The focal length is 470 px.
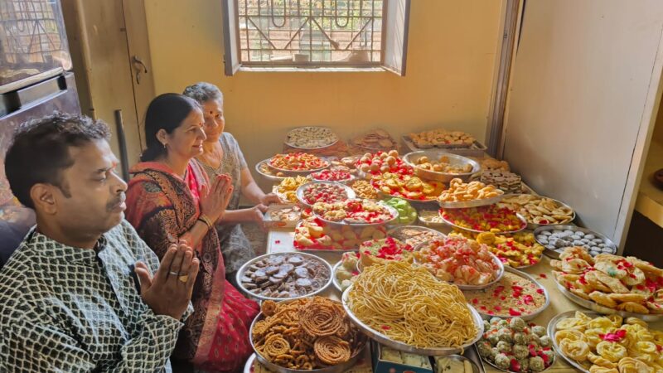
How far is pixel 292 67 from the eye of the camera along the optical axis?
495 cm

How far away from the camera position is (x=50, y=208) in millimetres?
1574

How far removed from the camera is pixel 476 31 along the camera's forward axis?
4.91m

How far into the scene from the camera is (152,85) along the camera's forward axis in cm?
477

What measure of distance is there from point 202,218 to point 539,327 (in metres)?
1.90

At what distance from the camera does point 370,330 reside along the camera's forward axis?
1952 millimetres

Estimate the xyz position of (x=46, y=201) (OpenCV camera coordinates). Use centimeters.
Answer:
(-96, 5, 156)

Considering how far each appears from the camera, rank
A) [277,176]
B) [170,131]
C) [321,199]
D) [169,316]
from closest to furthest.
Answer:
[169,316], [170,131], [321,199], [277,176]

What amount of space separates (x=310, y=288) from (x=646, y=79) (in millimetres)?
2434

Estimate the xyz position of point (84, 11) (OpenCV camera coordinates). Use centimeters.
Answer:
(-170, -121, 321)

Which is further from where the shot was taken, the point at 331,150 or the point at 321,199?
the point at 331,150

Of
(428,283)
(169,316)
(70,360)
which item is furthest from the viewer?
(428,283)

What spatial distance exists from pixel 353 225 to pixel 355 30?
2717mm

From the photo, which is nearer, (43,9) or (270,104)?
(43,9)

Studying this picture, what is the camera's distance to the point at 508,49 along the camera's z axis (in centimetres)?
473

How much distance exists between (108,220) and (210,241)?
1208 mm

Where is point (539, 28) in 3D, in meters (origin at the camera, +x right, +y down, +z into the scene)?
(1.87, -1.42, 4.18)

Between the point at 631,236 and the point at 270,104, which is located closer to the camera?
the point at 631,236

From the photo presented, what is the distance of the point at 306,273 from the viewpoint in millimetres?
2729

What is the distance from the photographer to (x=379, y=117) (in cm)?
519

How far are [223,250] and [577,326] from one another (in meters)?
2.28

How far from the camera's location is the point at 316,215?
3178mm

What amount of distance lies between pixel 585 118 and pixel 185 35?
3.75 m
